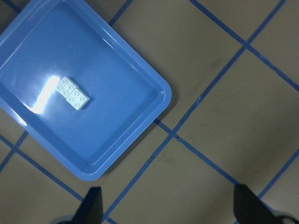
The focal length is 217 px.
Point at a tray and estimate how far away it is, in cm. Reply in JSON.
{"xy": [121, 56], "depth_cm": 45.2}
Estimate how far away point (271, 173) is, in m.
0.47
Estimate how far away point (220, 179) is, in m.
0.47
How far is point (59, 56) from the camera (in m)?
0.46
